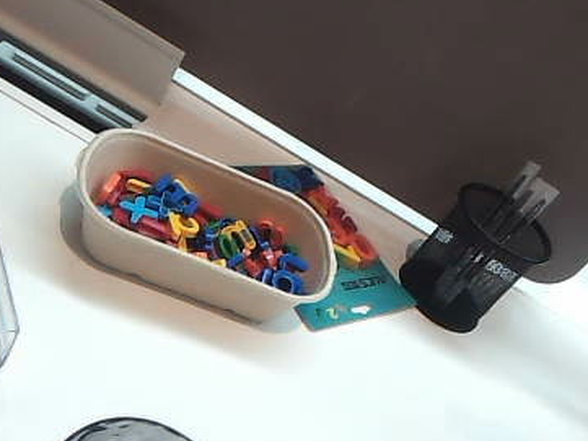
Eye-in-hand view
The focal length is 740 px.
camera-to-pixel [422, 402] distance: 55 centimeters.
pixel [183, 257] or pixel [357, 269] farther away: Pixel [357, 269].
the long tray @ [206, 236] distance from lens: 52 centimeters.
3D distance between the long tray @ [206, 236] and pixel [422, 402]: 20 centimeters.
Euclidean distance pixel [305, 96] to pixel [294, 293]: 23 centimeters.
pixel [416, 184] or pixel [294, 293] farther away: Pixel [416, 184].
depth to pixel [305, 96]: 67 centimeters.
